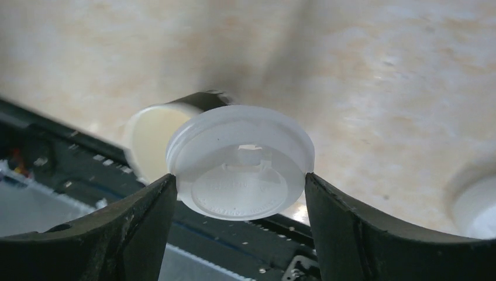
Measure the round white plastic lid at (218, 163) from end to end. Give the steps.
True size ≈ 8.3 cm
Endpoints: (166, 163), (313, 163)
Size in pixels = 313 − 166 = 147 px
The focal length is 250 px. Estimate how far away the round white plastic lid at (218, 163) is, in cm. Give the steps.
Distance = focal length × true size / size in pixels = 250 × 8.3 / 147 = 14.1 cm
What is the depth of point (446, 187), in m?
0.276
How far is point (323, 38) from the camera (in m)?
0.244
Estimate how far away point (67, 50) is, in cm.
32.2
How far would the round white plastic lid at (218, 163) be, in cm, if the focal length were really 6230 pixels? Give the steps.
Distance = focal length × true size / size in pixels = 6230 × 8.3 / 147 = 351.8 cm
